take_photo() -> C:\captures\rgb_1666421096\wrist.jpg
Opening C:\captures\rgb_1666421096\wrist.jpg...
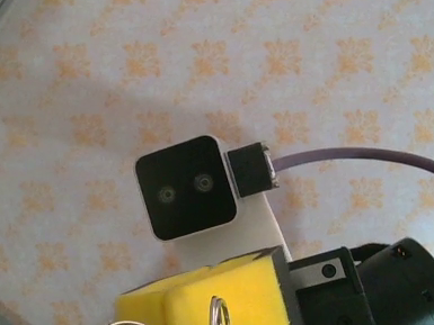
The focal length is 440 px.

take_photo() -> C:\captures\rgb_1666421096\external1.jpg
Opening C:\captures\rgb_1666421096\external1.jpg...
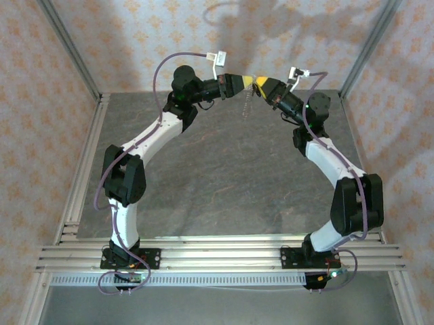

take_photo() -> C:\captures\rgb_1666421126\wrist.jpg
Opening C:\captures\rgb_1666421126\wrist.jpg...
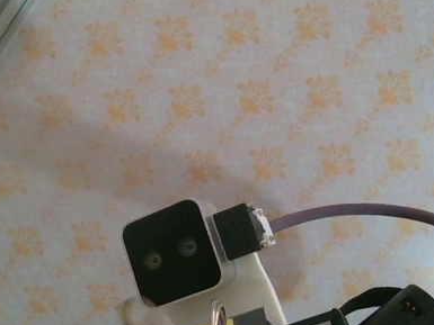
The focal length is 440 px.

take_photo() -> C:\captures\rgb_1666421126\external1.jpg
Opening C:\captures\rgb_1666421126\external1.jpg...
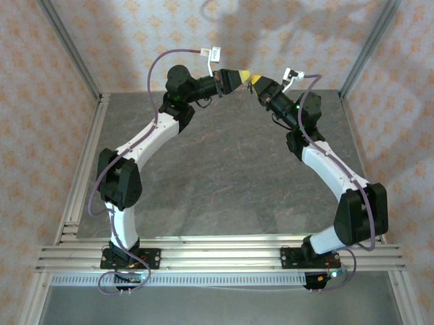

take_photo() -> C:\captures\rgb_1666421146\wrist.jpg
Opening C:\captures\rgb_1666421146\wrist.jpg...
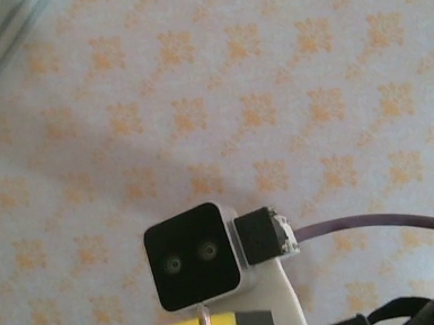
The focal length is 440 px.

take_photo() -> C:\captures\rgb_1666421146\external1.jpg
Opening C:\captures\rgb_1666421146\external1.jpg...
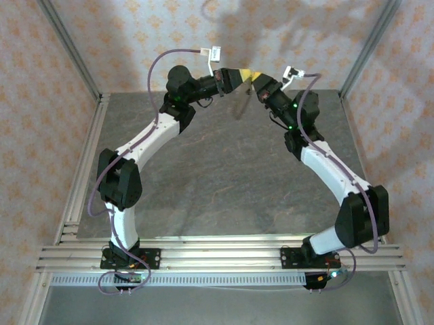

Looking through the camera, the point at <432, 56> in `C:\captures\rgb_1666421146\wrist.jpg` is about 24.1 inches away.
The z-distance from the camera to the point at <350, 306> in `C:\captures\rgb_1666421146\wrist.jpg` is 25.3 inches.
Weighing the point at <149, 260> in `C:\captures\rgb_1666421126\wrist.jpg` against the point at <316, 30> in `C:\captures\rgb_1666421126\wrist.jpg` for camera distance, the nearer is the point at <149, 260> in `C:\captures\rgb_1666421126\wrist.jpg`.
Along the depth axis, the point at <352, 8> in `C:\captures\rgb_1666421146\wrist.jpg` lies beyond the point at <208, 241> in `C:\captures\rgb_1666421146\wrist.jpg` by 16.5 inches.
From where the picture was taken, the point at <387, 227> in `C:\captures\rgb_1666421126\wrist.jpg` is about 25.0 inches away.
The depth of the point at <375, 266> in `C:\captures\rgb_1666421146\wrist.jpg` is 25.1 inches.
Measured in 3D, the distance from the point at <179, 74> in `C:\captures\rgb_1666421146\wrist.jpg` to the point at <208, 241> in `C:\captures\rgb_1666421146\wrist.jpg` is 18.2 inches.
